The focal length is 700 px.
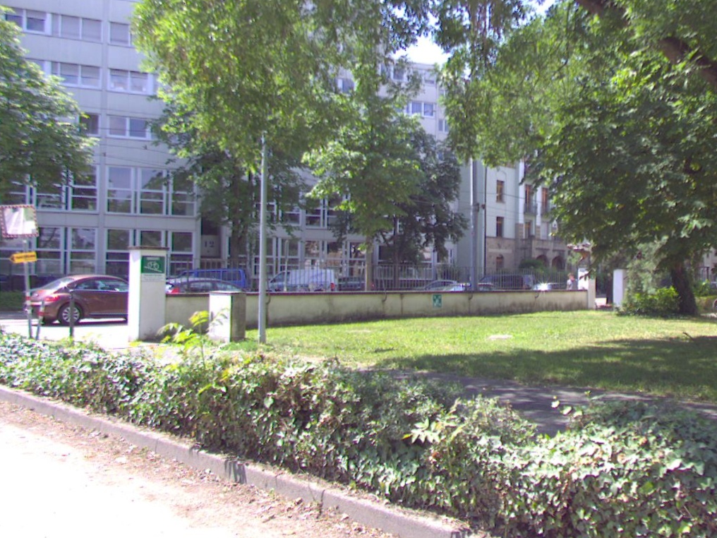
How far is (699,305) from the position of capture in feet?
71.3

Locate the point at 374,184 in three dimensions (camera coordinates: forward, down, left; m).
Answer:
(25.68, -2.96, -0.64)

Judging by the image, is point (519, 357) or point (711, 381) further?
point (519, 357)

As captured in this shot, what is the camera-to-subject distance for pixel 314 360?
1123 cm

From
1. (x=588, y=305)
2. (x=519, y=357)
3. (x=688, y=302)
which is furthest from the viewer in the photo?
(x=588, y=305)

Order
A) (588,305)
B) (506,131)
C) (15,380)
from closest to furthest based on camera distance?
1. (15,380)
2. (506,131)
3. (588,305)

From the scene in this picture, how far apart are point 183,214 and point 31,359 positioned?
4007 cm

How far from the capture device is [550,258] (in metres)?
69.5

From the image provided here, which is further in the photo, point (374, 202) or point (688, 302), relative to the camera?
point (374, 202)

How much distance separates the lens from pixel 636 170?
36.7ft

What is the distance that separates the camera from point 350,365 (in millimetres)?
10168

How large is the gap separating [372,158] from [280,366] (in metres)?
14.1

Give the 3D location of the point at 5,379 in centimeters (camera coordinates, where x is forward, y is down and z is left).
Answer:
(852, 120, 389)

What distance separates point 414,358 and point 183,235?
37722mm

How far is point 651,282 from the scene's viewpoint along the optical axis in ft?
63.0

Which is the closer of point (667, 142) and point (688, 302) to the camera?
point (667, 142)

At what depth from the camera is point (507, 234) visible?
67749 millimetres

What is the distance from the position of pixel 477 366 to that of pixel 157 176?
4214 centimetres

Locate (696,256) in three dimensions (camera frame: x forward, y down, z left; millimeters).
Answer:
(11524, -209, -5855)

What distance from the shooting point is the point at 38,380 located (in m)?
7.95

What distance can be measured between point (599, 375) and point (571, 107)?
21.1 feet

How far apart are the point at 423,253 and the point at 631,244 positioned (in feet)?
136

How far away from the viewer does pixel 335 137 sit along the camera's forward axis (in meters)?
11.6
